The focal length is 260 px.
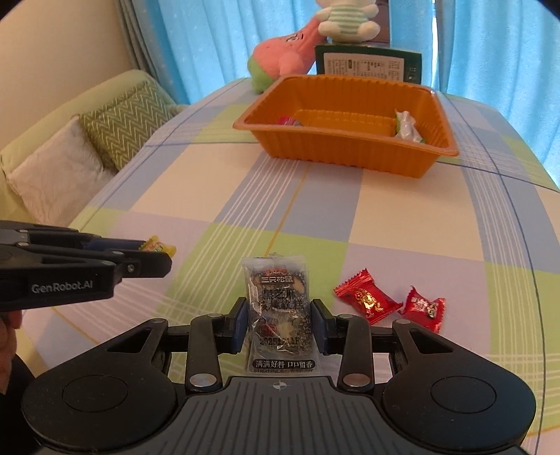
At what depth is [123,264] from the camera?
13.3 centimetres

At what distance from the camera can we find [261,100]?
34.1cm

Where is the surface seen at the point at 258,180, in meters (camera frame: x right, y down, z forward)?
(-0.026, -0.077, 0.324)

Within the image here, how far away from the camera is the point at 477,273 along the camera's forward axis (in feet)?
0.641

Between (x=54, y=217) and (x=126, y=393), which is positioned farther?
(x=54, y=217)

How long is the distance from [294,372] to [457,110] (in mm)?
618

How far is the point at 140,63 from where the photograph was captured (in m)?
1.119

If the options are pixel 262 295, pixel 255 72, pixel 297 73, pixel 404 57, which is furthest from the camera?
pixel 255 72

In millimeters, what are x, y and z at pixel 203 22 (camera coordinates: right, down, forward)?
(-342, -990, 832)

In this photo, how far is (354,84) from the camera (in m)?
0.370

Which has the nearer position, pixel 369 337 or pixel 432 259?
pixel 369 337

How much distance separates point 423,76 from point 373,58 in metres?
0.313

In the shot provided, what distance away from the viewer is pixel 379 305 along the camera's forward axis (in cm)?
18.0

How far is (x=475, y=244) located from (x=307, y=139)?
8.81 inches

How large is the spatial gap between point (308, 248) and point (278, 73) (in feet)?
1.434

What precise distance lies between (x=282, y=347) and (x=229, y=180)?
25.4cm

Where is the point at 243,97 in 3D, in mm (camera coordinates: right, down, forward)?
(-85, -341, 551)

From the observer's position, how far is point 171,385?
0.172 ft

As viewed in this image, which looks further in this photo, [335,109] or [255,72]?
[255,72]

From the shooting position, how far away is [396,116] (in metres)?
0.378

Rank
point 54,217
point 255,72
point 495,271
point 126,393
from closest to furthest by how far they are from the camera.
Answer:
point 126,393
point 495,271
point 255,72
point 54,217

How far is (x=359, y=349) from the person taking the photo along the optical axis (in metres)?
0.072

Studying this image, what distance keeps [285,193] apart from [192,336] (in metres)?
0.240
